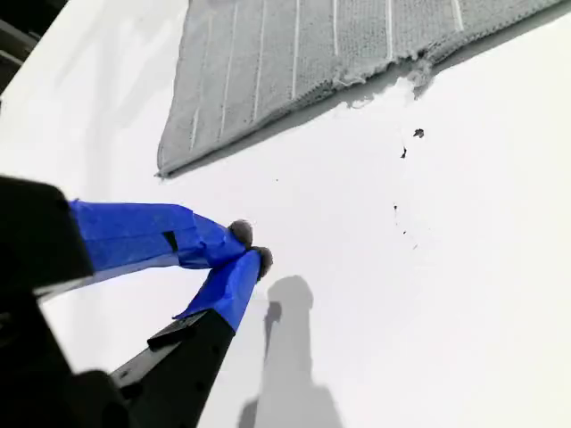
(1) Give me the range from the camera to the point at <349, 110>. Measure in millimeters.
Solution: From the viewpoint of this photo, the point at <349, 110> is 158 millimeters away.
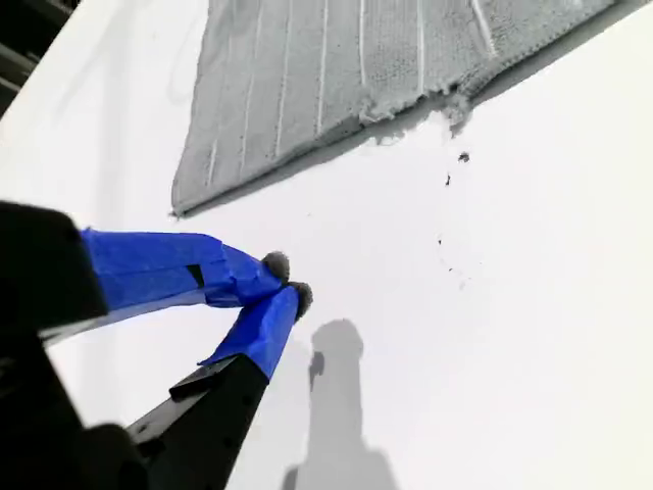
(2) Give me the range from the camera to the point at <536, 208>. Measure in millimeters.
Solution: From the viewpoint of this photo, the point at <536, 208> is 124 millimeters away.
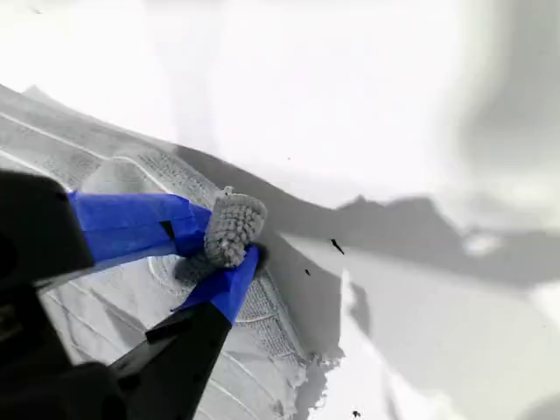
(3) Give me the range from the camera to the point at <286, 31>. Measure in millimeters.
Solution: From the viewpoint of this photo, the point at <286, 31> is 147 millimeters away.
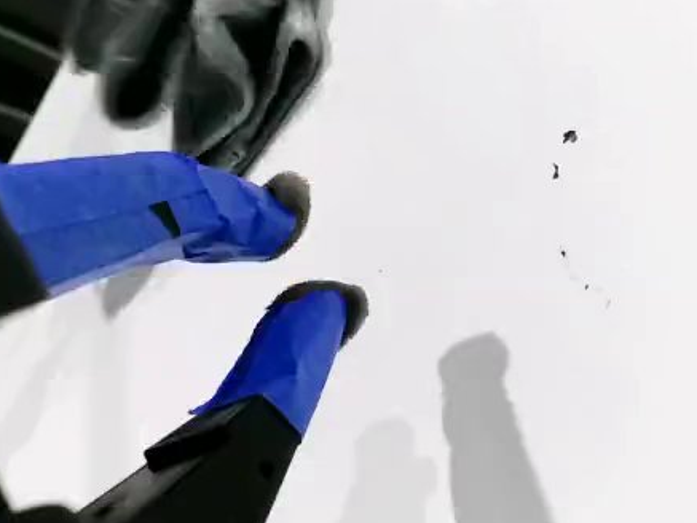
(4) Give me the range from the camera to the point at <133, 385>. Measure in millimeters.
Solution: From the viewpoint of this photo, the point at <133, 385> is 306 millimeters away.
